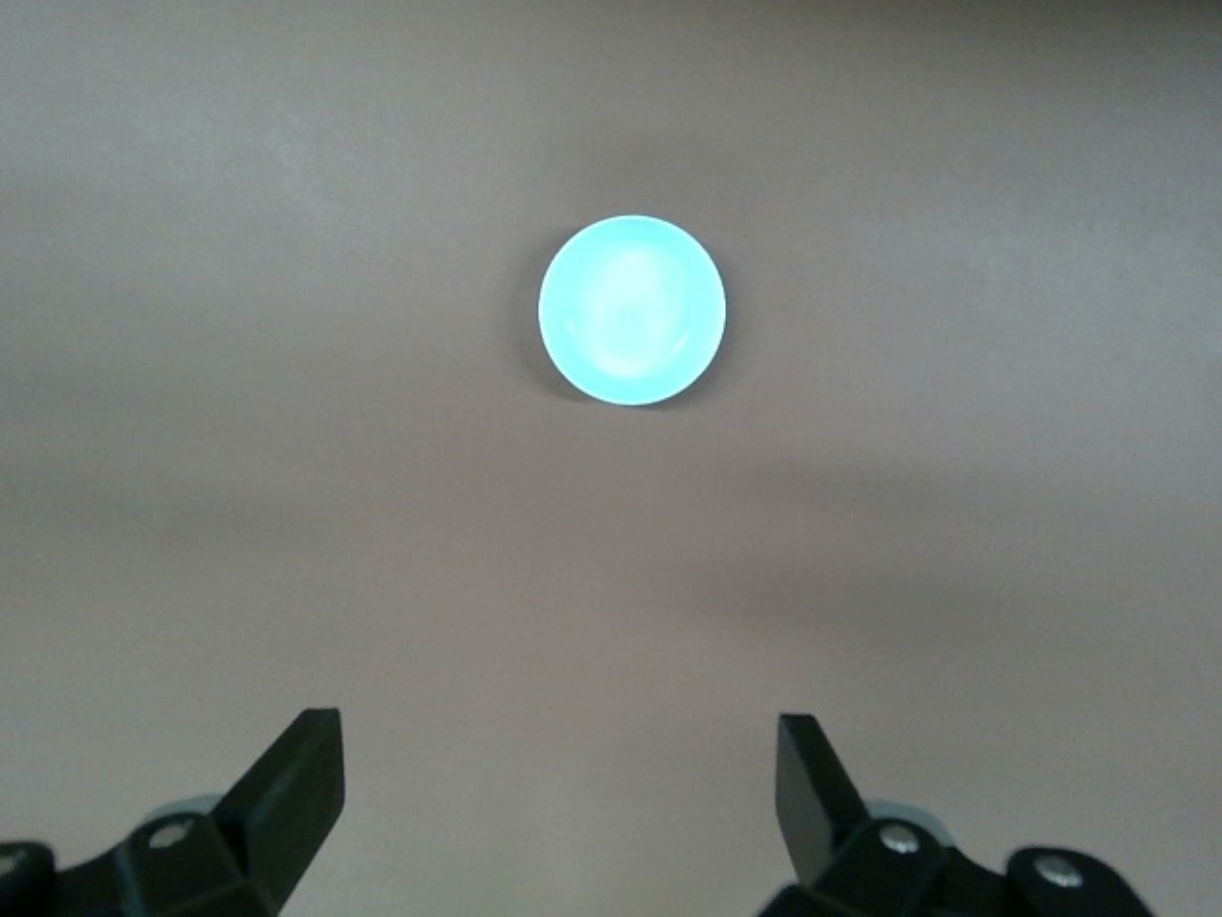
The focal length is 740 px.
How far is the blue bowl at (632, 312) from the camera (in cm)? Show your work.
Physical size: about 12.2 cm
Opposite edges: (632, 216), (632, 405)
Size in the image = 405 - 216 = 189 px
Distance = focal length * physical size / size in the image = 740 * 12.2 / 189 = 47.8 cm
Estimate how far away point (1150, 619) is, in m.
0.571
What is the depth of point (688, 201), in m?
0.501
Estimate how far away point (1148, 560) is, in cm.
56.0
